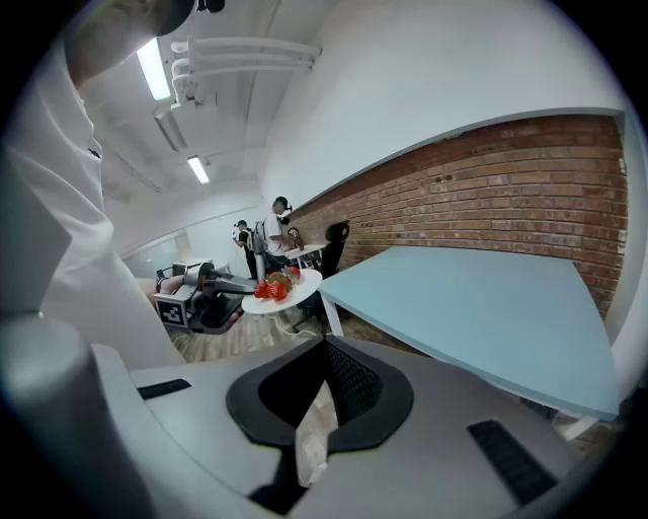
What's the additional depth of the spot at pixel [365, 251] compared with the spot at pixel [266, 282]? Answer in a sentence.
Answer:
That's about 1.28 m.
Of the two, the spot at pixel [367, 284] and the spot at pixel [270, 140], which one is farther back? Answer in a sentence.
Answer:
It's the spot at pixel [270, 140].
Determine whether the spot at pixel [293, 122] is positioned farther from the camera than the spot at pixel [460, 195]. (Y/N)
Answer:
Y.
